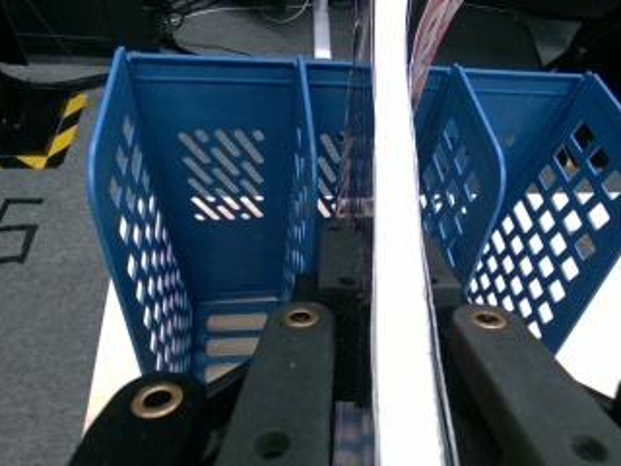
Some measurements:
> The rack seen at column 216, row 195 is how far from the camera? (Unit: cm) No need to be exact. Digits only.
30
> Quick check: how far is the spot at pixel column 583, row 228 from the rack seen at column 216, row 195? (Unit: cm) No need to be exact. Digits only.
23
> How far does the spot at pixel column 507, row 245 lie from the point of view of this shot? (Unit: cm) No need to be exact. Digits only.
31
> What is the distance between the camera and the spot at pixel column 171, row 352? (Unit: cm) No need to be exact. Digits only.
29
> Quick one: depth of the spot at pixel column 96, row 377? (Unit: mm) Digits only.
376
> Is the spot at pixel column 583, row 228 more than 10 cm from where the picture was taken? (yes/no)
yes
